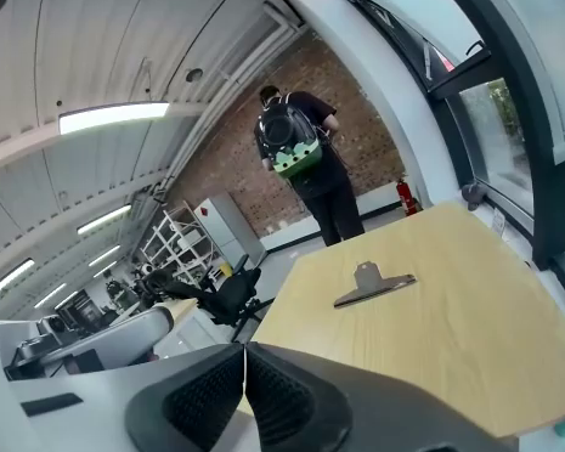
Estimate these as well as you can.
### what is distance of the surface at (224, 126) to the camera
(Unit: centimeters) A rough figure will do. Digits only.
285

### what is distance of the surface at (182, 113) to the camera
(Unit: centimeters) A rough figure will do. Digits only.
230

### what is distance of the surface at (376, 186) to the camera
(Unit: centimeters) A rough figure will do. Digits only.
244

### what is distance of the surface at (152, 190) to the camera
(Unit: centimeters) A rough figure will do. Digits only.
370

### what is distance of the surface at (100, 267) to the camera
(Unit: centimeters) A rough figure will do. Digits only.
361

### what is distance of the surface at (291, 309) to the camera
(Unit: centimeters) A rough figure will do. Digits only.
49

